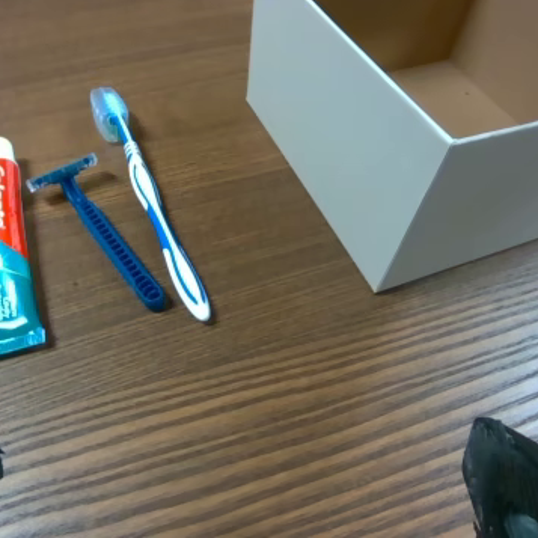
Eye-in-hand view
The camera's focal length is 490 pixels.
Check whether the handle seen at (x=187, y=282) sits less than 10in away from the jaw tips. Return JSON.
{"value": true}
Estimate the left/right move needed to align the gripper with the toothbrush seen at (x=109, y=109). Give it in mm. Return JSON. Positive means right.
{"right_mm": -80}
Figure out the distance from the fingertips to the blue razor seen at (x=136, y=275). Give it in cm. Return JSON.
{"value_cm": 17.1}
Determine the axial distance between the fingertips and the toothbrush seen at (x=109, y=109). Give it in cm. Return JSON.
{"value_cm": 25.6}
